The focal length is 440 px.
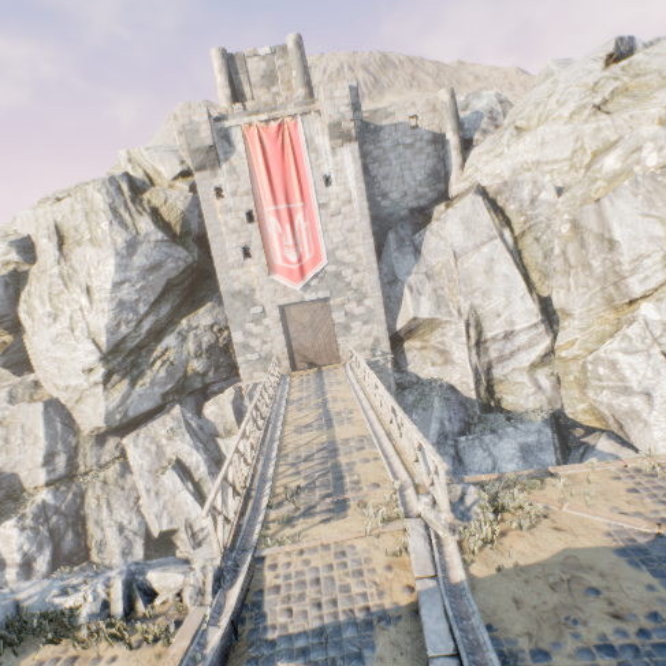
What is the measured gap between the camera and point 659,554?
6318mm

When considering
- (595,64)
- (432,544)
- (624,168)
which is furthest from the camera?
(595,64)

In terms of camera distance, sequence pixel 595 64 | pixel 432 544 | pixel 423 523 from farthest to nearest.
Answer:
1. pixel 595 64
2. pixel 423 523
3. pixel 432 544

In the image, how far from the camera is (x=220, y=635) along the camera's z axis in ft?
19.8

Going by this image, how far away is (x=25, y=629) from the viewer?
22.7 ft

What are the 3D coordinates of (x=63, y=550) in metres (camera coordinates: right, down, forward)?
(-14.12, 11.40, 21.78)

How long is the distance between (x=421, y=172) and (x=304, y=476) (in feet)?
74.7

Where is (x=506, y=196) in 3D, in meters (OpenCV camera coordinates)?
(9.93, -7.72, 26.05)

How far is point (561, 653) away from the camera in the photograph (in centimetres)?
497

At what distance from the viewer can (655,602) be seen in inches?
216

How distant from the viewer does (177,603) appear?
6767mm

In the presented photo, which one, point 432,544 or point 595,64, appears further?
point 595,64

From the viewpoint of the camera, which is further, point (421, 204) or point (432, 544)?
point (421, 204)

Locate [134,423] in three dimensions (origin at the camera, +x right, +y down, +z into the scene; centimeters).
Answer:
(-1208, 554, 2608)

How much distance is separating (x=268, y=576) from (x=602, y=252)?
825 inches

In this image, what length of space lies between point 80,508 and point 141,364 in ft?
28.1

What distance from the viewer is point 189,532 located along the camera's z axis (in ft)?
75.4

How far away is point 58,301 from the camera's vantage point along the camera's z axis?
84.5 ft

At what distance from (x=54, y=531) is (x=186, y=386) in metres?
10.3

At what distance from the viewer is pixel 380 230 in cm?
2841

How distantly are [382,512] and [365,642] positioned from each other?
2.56 meters

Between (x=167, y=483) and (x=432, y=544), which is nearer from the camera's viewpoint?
(x=432, y=544)

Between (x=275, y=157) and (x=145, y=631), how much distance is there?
75.1 feet
